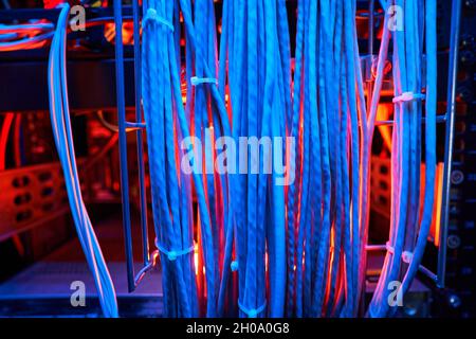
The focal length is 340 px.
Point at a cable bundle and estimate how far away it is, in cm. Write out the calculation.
Position in the image: (71, 165)
Edges: (62, 6), (105, 316)
Size in pixels = √((105 − 62)² + (316 − 6)²) = 313 px
Real size ≈ 26.9 cm
Depth = focal length × real size / size in pixels = 340 × 26.9 / 313 = 29.2 cm
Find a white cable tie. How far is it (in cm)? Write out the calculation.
Position in the image: (408, 97)
Edges: (392, 100), (424, 94)
Size in pixels = √((424 − 392)² + (100 − 94)²) = 33 px
Real size ≈ 2.7 cm
Depth = focal length × real size / size in pixels = 340 × 2.7 / 33 = 27.8 cm
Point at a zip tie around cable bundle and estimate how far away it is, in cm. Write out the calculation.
Position in the image: (175, 252)
Edges: (157, 247), (191, 251)
Size in pixels = √((191 − 157)² + (251 − 247)²) = 34 px
Real size ≈ 2.9 cm
Depth = focal length × real size / size in pixels = 340 × 2.9 / 34 = 29.0 cm
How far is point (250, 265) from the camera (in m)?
0.281
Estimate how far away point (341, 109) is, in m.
0.290
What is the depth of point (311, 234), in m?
0.296
